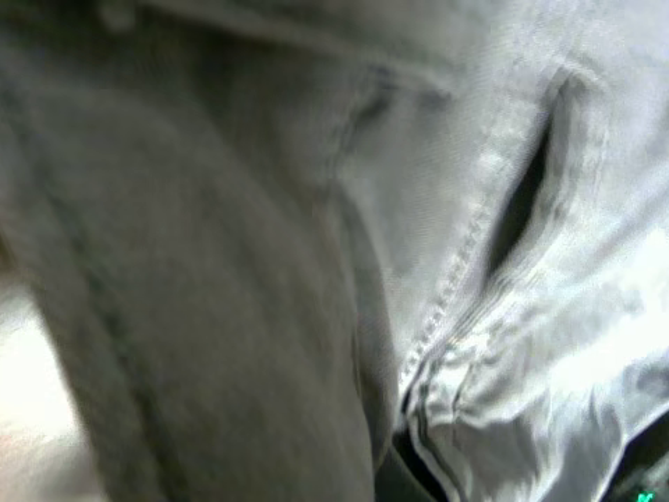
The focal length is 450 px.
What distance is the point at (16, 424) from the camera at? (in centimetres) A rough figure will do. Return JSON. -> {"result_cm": 9}
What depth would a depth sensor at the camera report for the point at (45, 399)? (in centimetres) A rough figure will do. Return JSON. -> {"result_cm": 10}
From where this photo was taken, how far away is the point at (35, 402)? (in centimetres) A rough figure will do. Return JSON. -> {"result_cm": 9}
